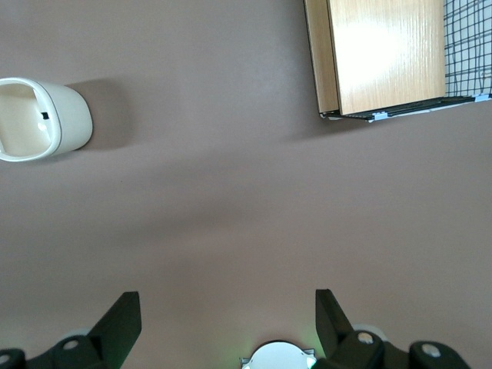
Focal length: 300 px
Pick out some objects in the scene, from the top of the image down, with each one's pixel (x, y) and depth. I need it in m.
1. light wooden box: [367, 55]; 0.419 m
2. white cup: [38, 120]; 0.529 m

